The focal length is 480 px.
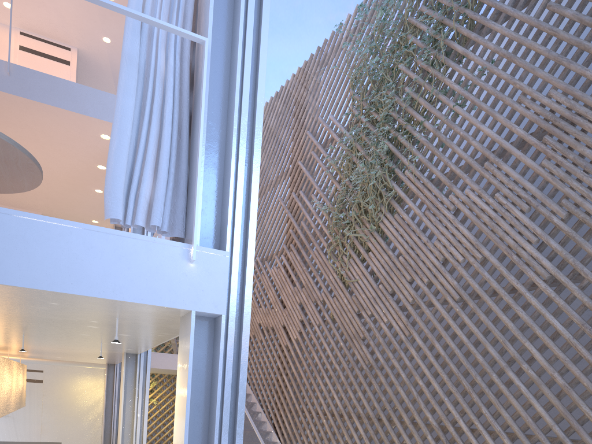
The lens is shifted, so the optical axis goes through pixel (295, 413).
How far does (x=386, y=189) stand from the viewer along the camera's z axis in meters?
3.25

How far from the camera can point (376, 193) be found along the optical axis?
3354mm

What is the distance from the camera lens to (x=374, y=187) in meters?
3.37

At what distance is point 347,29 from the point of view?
3.87 metres

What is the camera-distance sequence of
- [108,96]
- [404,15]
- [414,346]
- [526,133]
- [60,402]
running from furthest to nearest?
[60,402] → [414,346] → [404,15] → [108,96] → [526,133]

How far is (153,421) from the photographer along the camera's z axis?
22.4 feet

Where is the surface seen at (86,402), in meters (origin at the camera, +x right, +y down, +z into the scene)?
(-2.77, -0.14, 6.29)

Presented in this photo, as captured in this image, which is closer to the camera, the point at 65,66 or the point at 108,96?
the point at 108,96

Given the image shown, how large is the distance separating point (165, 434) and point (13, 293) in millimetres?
5903

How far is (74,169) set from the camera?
342 cm

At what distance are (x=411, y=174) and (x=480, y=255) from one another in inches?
34.4

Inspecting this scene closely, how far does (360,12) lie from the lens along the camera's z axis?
3589 mm

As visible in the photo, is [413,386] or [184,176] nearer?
[184,176]

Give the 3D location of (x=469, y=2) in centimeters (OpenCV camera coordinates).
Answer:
(100, -236, 273)

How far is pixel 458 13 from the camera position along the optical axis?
9.47ft

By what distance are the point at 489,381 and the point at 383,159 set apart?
174 centimetres

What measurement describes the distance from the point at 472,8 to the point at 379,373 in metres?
2.18

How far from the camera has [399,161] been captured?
352 centimetres

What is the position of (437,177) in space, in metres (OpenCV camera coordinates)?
(0.89, -1.47, 2.98)

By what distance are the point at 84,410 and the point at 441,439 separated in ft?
16.6

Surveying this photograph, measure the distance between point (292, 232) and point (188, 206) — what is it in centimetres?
328

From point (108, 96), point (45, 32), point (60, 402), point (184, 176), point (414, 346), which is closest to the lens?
point (184, 176)

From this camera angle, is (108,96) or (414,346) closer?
(108,96)
